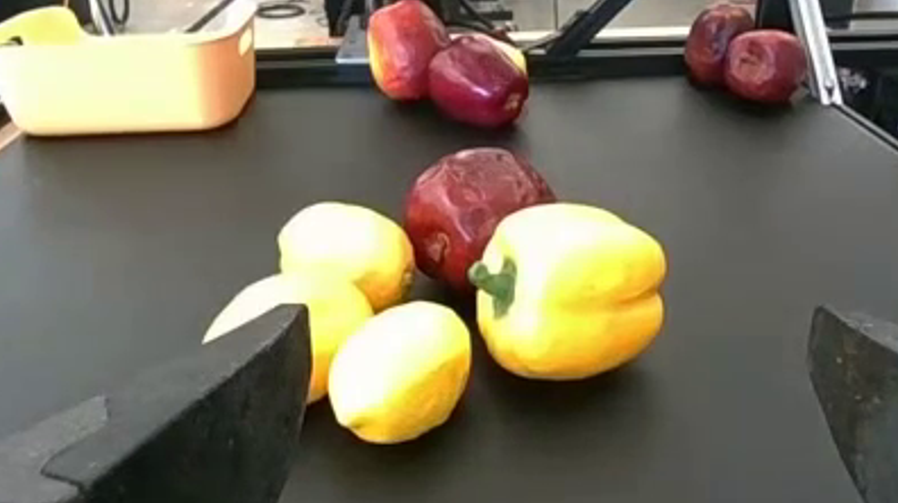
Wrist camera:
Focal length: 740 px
Q: Which is the smaller physical object here, the yellow lemon near (404, 359) or the yellow bell pepper near (570, 270)?
A: the yellow lemon
Q: To place the yellow bell pepper near (570, 270) at the yellow basket near (166, 82), which direction across the image would it travel, left or right?
A: left
Q: camera-relative depth of the yellow basket near (166, 82) versus the yellow lemon near (404, 359): closer or farther?
A: farther
Q: Which way must the yellow bell pepper near (570, 270) move to reach the yellow lemon near (404, 359), left or right?
A: left
Q: When the yellow bell pepper near (570, 270) is moved over to the yellow basket near (166, 82), does it end up farther from the camera or closer to it?
A: farther
